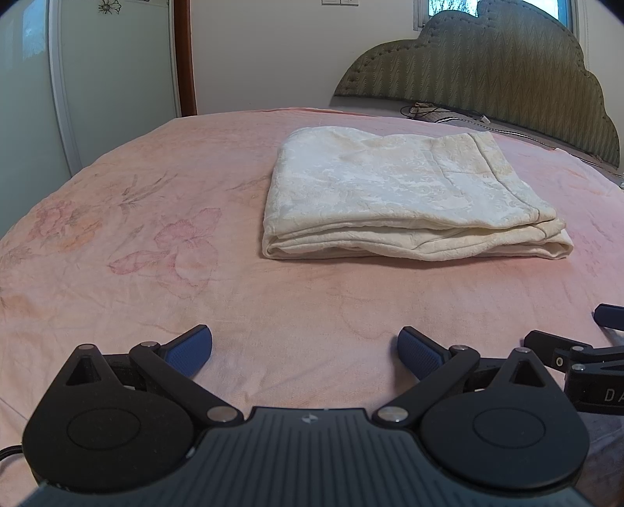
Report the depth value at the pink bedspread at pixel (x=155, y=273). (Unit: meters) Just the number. 0.181
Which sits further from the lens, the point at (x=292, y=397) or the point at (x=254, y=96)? point at (x=254, y=96)
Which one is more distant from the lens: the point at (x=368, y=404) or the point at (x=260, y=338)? point at (x=260, y=338)
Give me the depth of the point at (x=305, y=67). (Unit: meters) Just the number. 1.174
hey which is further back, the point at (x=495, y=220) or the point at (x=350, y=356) point at (x=495, y=220)
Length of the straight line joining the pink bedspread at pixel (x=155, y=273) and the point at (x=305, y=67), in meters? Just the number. 1.371
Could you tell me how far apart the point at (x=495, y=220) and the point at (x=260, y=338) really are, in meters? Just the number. 0.193
